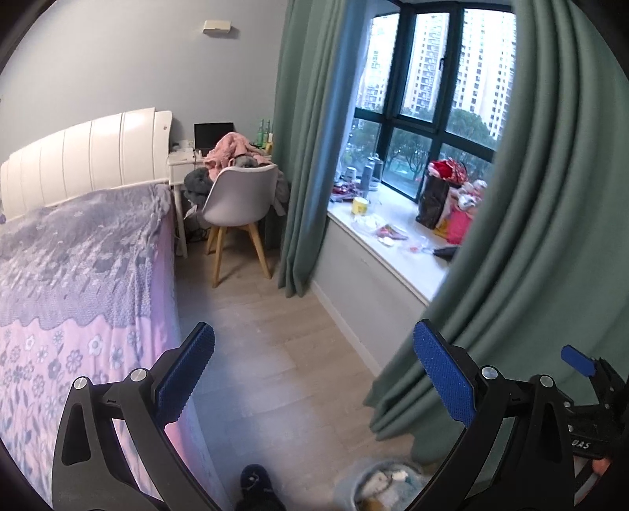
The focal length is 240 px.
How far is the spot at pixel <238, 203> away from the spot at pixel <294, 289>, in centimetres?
Roughly 60.6 centimeters in a straight line.
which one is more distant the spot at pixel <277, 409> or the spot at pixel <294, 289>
That would be the spot at pixel <294, 289>.
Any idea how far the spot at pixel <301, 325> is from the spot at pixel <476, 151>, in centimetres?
Approximately 153.4 centimeters.
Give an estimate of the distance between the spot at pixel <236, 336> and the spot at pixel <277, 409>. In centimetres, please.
It's about 49.2 centimeters.
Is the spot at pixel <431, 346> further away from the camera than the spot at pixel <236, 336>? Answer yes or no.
no
